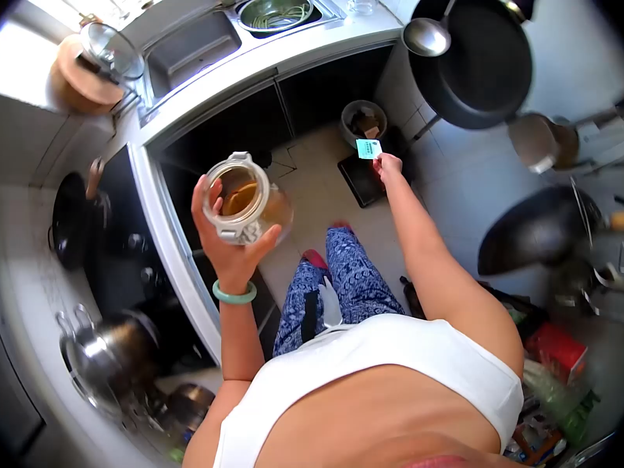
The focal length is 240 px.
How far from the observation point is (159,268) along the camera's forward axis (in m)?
0.591

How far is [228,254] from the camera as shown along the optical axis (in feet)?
0.970

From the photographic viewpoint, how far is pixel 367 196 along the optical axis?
4.609ft

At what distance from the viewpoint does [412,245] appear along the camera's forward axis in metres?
0.424

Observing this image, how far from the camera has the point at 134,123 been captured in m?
0.599

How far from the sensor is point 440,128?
0.784 meters

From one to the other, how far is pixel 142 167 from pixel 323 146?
1.058 m

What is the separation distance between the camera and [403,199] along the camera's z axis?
19.59 inches

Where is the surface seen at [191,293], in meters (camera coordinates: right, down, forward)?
(-0.355, 0.177, 0.629)

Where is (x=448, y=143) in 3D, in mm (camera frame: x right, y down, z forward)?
(528, -347, 774)

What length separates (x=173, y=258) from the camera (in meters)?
0.607

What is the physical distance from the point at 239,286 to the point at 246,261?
0.048 m

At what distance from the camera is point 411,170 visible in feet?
3.602

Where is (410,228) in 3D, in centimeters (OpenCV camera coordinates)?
(19.6, -1.2, 45.1)

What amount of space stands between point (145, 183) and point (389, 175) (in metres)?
0.700

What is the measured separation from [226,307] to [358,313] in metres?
0.314
